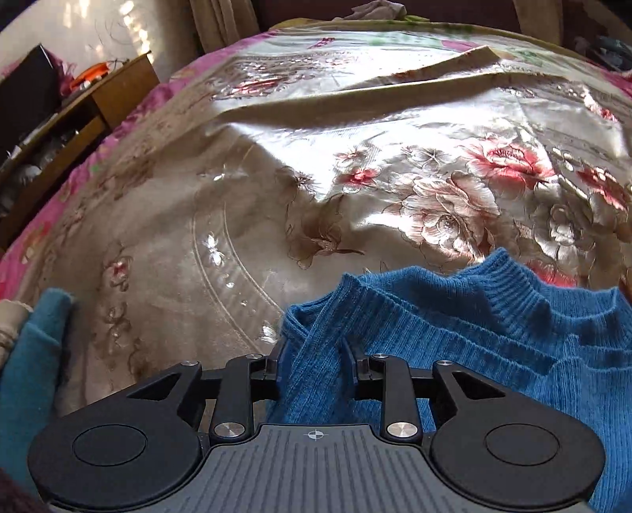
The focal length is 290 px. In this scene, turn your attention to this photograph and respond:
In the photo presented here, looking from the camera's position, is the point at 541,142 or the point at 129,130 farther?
the point at 129,130

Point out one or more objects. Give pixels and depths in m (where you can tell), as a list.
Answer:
- blue knit sweater [494,336]: 0.147 m
- teal garment [36,355]
- wooden cabinet [59,118]
- shiny floral bedspread [277,197]: 0.252 m

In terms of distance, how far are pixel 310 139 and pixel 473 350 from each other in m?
0.27

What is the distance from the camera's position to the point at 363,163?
26.4 cm

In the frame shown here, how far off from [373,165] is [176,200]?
203 mm

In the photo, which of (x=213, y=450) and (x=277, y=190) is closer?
(x=213, y=450)

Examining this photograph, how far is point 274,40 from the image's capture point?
0.73 metres

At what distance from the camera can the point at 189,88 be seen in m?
0.56

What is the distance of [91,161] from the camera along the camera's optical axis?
493 mm

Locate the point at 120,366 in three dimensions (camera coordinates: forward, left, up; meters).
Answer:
(0.186, 0.155, -0.075)

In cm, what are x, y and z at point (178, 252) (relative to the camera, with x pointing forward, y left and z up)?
(23.8, 12.1, 1.7)

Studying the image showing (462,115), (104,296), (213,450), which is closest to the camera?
(213,450)

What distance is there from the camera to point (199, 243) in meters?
0.24

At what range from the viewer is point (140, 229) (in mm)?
259

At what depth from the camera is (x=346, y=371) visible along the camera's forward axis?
131 millimetres

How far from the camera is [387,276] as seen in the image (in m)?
0.18

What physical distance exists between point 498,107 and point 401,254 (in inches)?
12.17

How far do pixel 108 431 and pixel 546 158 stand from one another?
1.264 feet
